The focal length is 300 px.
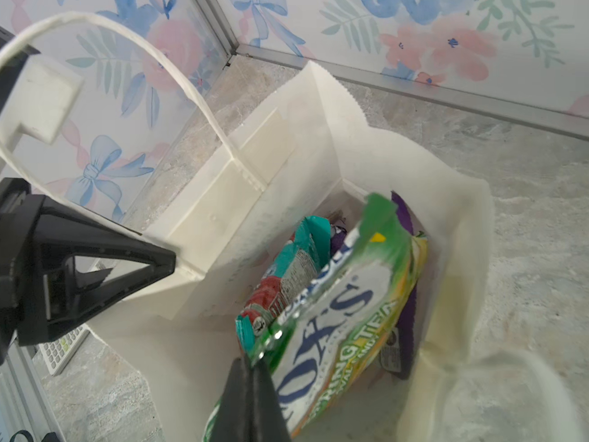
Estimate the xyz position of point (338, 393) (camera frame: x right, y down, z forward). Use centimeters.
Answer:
(1.5, 6.0, 12.0)

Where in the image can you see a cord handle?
(164, 62)

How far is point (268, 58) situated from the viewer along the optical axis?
599 millimetres

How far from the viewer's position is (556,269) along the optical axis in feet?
1.164

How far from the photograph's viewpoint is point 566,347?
1.093 feet

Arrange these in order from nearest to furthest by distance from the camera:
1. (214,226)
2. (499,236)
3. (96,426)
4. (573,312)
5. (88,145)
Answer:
(214,226)
(573,312)
(499,236)
(96,426)
(88,145)

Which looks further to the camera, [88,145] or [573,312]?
[88,145]

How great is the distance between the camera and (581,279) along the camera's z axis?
34.7cm

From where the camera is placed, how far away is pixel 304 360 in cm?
10.0

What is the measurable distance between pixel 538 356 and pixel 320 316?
338 millimetres

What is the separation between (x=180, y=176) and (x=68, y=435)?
0.435 meters

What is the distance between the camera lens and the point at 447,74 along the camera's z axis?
457mm

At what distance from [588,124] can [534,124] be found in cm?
4.8

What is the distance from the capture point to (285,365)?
0.312 ft

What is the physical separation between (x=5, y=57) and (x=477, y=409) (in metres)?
0.433

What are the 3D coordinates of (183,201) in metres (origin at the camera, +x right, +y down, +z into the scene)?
(-0.073, -0.012, 0.187)

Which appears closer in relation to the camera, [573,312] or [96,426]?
[573,312]

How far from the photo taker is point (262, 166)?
0.682 ft
